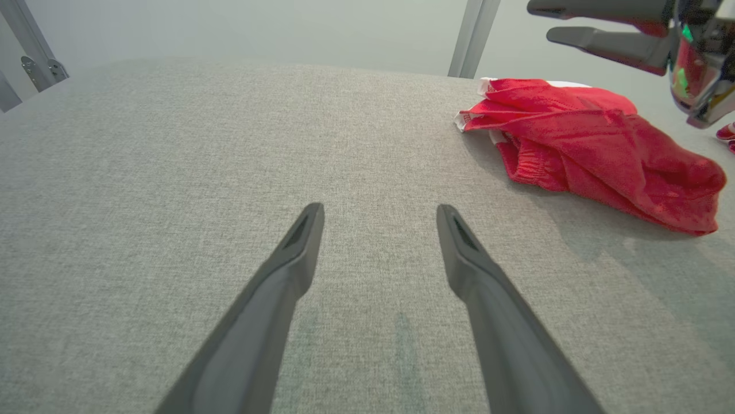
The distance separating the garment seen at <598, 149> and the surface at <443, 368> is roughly eighteen centimetres.
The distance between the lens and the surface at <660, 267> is eighteen centimetres.
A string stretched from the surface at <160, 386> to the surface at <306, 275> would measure ten centimetres.
